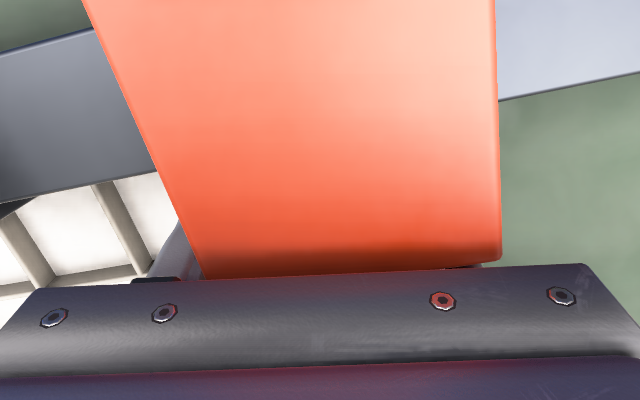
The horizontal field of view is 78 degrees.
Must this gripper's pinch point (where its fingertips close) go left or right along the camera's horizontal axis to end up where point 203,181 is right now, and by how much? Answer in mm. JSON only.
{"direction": "left", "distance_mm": 23}

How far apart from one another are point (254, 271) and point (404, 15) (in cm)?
6.2

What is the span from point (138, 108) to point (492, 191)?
72mm

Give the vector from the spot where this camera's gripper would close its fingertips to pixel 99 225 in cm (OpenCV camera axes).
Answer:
(-10.8, 2.4, 3.1)

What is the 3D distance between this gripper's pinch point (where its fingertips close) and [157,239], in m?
0.092

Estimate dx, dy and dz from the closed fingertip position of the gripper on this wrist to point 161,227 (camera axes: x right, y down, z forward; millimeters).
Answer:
(-76, 24, 30)

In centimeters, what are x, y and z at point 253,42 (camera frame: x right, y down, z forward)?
(-1.2, -2.8, 7.0)

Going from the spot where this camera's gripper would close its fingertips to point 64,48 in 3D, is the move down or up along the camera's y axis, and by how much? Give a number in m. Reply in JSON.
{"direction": "up", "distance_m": 0.037}

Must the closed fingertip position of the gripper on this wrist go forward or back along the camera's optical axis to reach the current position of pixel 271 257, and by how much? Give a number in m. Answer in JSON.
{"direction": "back", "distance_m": 0.073}

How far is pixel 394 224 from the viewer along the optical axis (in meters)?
0.085

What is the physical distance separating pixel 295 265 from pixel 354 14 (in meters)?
0.054

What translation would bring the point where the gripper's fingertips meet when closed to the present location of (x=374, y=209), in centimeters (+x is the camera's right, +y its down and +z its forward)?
(1.3, 1.3, -8.0)

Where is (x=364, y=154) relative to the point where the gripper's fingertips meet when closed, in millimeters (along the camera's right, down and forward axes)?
(10, 2, -85)

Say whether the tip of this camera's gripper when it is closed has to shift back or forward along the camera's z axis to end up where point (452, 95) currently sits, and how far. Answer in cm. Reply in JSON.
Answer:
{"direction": "back", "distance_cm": 9.2}

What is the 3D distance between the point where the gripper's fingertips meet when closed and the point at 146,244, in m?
0.099

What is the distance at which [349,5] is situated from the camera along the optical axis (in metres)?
0.066

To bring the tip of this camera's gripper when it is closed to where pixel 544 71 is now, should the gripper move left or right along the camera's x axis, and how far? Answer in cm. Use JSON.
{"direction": "right", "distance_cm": 6.9}

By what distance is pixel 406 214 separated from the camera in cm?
8.4

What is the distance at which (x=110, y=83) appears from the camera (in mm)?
128

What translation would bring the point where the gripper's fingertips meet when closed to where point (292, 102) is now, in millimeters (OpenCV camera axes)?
(-4, -8, -89)
